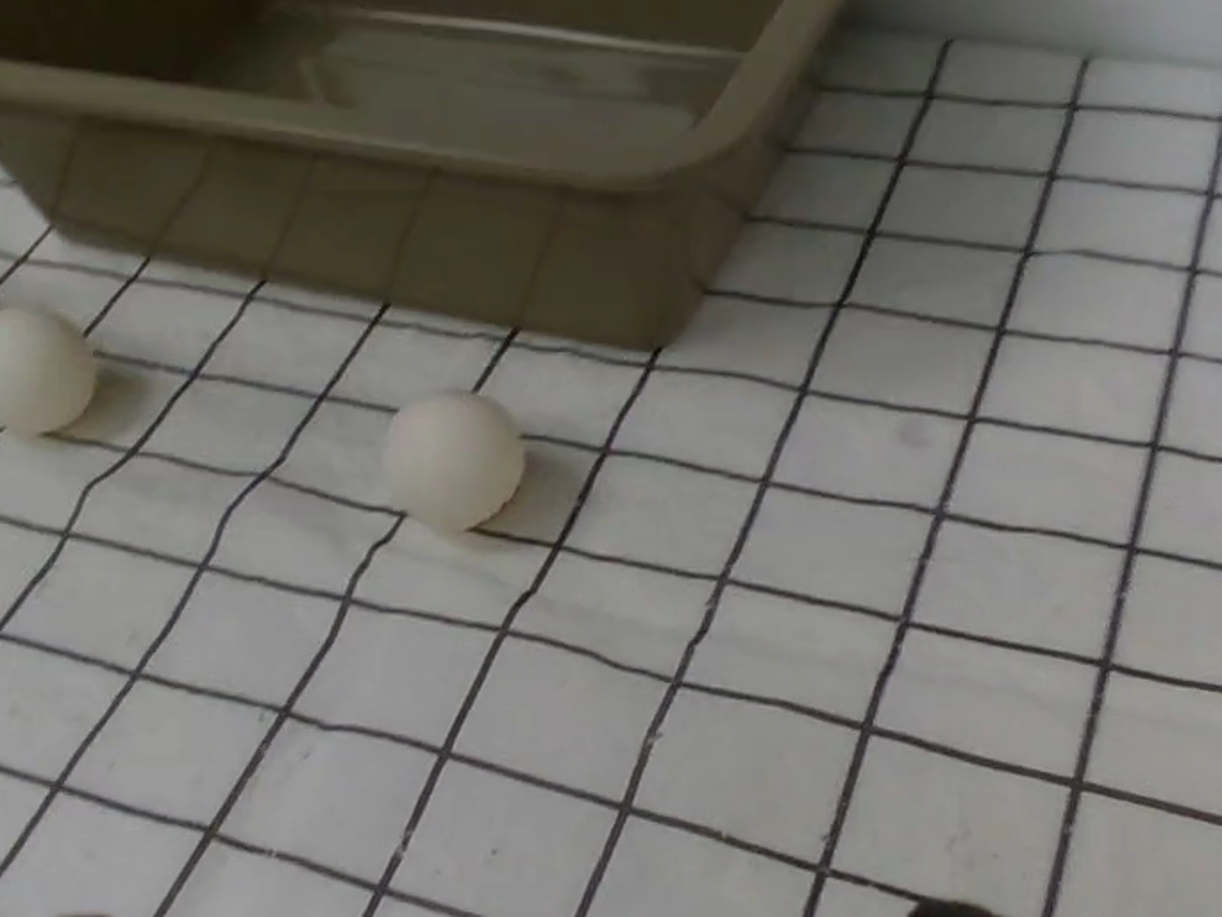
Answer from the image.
Give me the width of the ball located at (451, 456), please. Measure in millimeters. Return JSON.
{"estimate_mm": 39}
Give me the depth of the ball located at (451, 456). Measure in millimeters. Return JSON.
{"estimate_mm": 436}
